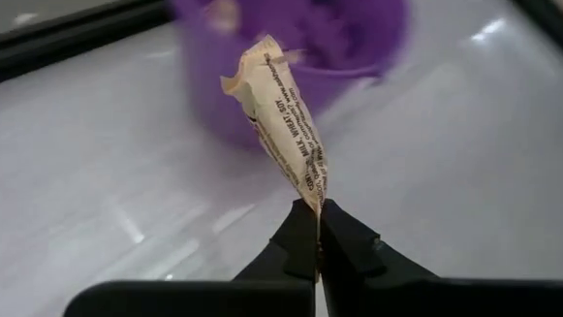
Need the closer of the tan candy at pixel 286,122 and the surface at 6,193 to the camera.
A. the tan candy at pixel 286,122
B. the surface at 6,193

A

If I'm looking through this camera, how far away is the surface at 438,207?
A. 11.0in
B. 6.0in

A

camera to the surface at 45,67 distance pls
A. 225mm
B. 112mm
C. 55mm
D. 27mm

A

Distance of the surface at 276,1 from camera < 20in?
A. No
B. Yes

B

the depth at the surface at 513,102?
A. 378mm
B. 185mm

A

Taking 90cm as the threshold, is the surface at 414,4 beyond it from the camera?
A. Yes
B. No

B

